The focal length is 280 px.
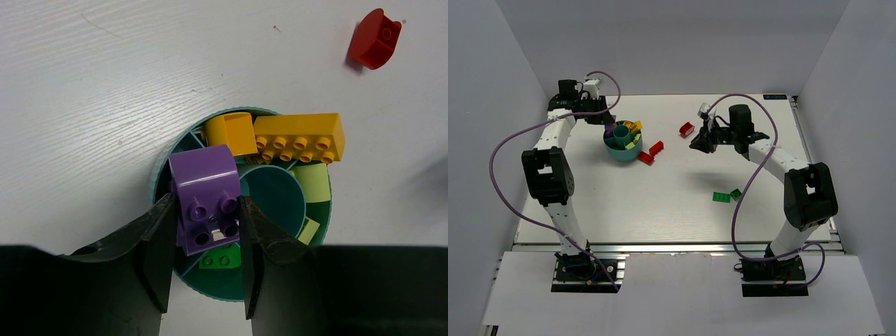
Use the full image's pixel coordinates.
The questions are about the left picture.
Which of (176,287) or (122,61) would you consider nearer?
(122,61)

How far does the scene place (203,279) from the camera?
0.22 meters

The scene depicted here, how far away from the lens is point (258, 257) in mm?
77

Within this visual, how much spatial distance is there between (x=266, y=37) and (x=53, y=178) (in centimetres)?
26.9

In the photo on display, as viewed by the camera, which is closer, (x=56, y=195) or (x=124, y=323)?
(x=124, y=323)

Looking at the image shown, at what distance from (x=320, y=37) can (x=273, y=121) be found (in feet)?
0.65

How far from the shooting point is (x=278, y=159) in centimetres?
22.8

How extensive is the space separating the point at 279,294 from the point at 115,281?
3.4 cm

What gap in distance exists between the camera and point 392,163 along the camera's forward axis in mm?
380

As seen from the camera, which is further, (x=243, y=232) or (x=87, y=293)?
(x=243, y=232)

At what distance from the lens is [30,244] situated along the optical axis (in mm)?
253

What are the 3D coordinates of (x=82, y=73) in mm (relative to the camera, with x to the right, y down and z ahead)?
(-127, -91, 254)

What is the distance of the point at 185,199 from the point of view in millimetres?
134

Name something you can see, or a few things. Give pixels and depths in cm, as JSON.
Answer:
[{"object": "purple brick", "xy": [203, 178], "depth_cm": 13.4}, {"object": "green brick", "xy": [223, 258], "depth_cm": 24.9}, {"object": "yellow brick", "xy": [299, 138], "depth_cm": 19.3}]

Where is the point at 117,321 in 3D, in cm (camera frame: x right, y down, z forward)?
(-2.5, 3.7, 6.7)

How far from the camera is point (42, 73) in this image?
0.24 m

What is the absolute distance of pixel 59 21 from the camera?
0.810 feet

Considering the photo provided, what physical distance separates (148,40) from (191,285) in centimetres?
23.1
